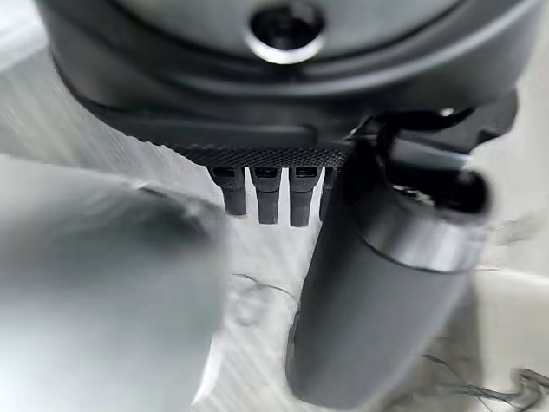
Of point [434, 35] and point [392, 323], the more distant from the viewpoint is point [392, 323].
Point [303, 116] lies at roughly 9.4 cm from the camera.
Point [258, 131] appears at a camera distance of 9.7 cm.
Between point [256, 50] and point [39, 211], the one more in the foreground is point [256, 50].
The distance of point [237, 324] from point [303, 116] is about 74.8 cm.
